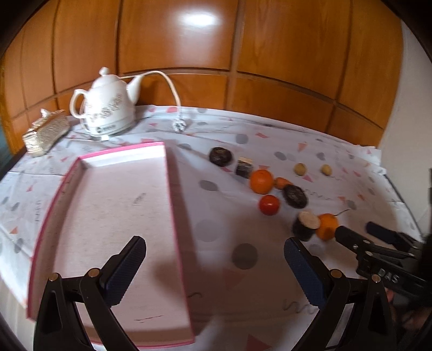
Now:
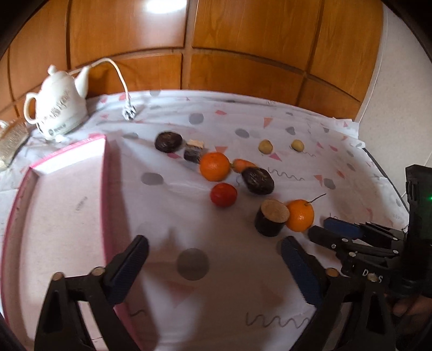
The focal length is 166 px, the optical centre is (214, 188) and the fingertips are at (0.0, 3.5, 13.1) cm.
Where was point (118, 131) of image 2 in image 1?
[172, 140]
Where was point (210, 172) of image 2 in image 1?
[258, 186]
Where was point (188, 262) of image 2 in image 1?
[241, 254]
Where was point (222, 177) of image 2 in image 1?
[266, 191]
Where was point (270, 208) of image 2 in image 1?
[306, 218]
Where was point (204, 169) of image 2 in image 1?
[253, 182]
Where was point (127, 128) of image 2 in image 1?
[179, 139]
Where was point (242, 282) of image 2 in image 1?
[282, 274]
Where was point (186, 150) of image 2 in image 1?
[238, 165]
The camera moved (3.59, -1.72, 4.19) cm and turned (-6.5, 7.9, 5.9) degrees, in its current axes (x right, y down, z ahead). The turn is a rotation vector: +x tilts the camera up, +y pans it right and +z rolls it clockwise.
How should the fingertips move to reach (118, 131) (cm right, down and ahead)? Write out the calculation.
In image 1: (172, 140)
Lens distortion: too large to triangulate
Depth by eye ≈ 26.1 cm
Right of the camera ≈ -18.1 cm
Down from the camera ≈ -10.6 cm
Offset = (right, down, depth) − fingertips = (-18.1, -10.6, 26.1) − (0.0, 3.5, 13.1) = (-18.1, -14.1, 13.0) cm
Is that point where the fingertips would close? no
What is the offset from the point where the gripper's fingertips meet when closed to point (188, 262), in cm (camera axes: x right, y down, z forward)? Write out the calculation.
In image 1: (241, 254)
Lens distortion: too large to triangulate
Depth by eye ≈ 14.4 cm
Right of the camera ≈ -2.4 cm
Down from the camera ≈ 6.9 cm
Offset = (right, down, depth) − fingertips = (-2.4, 6.9, 14.4) − (0.0, 3.5, 13.1) = (-2.4, 3.4, 1.3) cm
Is that point where the fingertips would close? no
